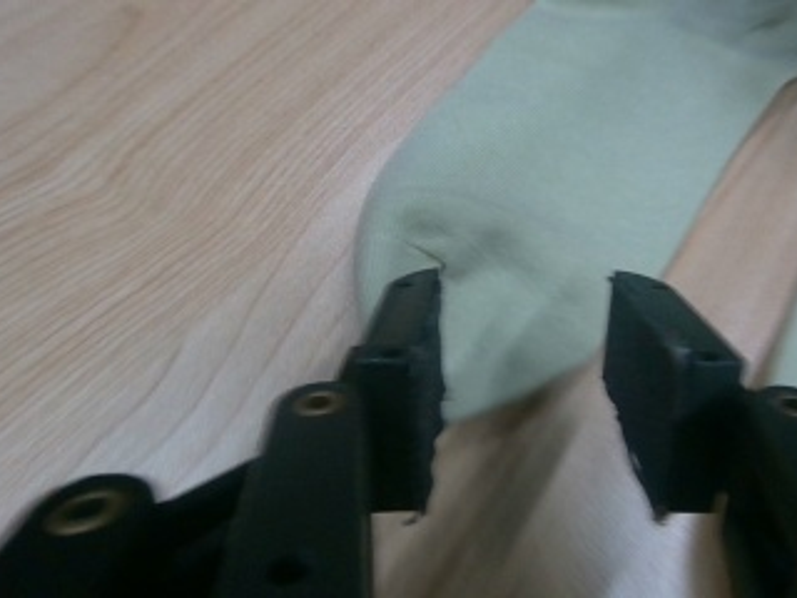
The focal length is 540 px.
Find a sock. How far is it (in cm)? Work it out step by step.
Location: (544, 185)
Edges: (467, 77), (674, 245)
Apparent size = sqrt((674 - 467)^2 + (245 - 77)^2) = 267 px
True size ≈ 7.8 cm
Distance = focal length * true size / apparent size = 540 * 7.8 / 267 = 15.8 cm
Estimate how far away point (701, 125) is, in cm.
16.0
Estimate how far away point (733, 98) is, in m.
0.165
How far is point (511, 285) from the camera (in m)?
0.128
